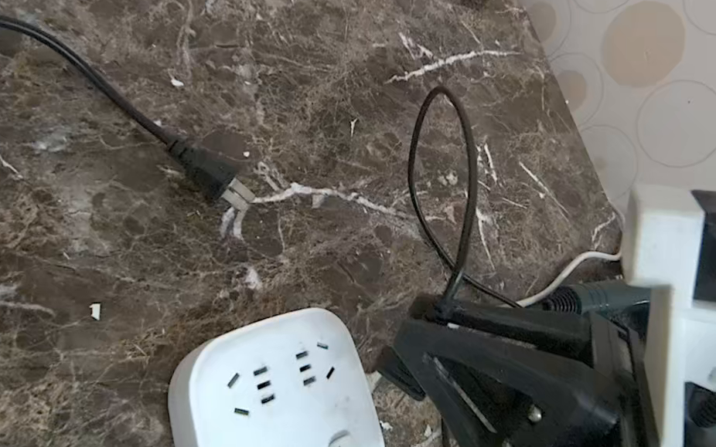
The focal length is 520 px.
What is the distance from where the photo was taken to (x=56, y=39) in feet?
0.884

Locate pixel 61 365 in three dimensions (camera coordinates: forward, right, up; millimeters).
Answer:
(233, -127, -57)

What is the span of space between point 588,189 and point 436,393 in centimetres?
48.0

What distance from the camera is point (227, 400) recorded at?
0.241m

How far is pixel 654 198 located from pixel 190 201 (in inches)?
9.09

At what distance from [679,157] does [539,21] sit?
11.01 inches

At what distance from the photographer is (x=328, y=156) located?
374mm

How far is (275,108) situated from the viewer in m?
0.358

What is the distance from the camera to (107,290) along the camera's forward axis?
25.4cm

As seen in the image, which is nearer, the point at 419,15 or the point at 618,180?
the point at 419,15

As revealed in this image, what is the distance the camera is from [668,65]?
0.650m

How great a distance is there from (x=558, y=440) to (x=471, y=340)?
0.048 meters

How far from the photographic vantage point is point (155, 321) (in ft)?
0.864

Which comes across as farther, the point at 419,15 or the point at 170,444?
the point at 419,15

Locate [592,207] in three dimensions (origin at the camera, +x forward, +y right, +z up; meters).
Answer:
(0.617, 0.286, 0.019)

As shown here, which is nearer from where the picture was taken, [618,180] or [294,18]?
[294,18]

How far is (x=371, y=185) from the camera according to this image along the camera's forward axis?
1.285 ft

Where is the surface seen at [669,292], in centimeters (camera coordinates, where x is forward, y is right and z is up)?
(17.9, 11.0, -2.2)

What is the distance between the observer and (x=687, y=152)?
64.5cm

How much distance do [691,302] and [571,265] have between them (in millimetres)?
367

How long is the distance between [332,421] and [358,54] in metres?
0.285

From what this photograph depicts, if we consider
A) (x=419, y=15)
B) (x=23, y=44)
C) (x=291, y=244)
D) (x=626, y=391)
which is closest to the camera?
(x=626, y=391)

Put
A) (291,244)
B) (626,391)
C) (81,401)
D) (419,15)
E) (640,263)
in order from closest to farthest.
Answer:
(640,263) < (626,391) < (81,401) < (291,244) < (419,15)
